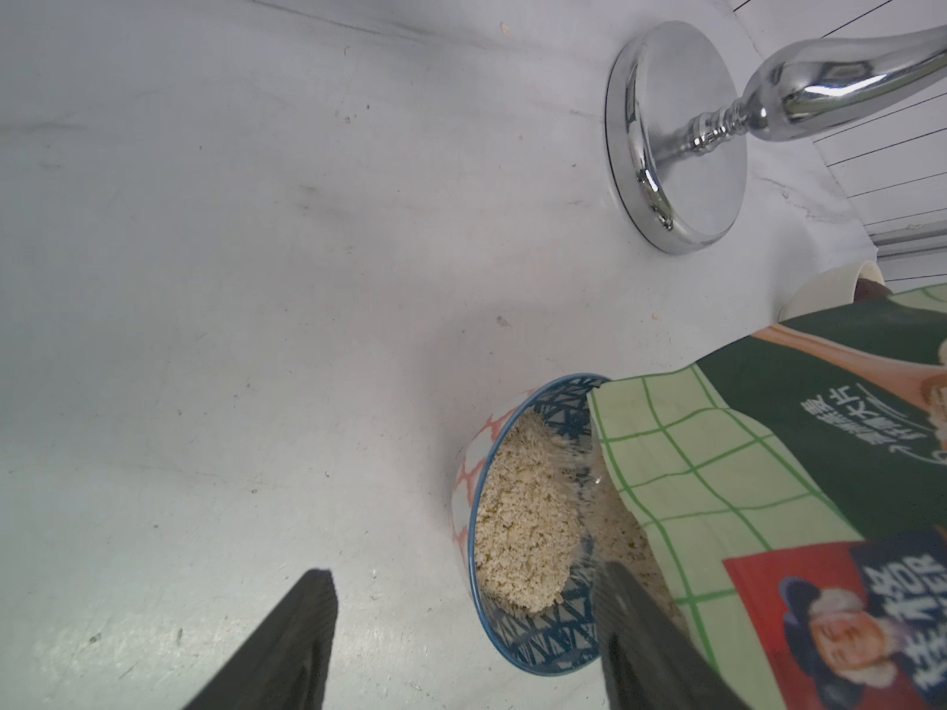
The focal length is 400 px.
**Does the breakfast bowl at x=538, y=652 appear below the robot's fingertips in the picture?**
yes

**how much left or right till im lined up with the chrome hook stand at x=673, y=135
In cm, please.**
right by 15.6 centimetres

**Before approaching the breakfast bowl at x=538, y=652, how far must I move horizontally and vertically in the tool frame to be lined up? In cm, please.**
right by 3.8 centimetres; down by 8.7 centimetres

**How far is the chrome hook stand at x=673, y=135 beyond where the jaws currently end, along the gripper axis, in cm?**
24.2 centimetres

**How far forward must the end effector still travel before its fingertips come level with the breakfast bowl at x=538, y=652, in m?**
0.031 metres

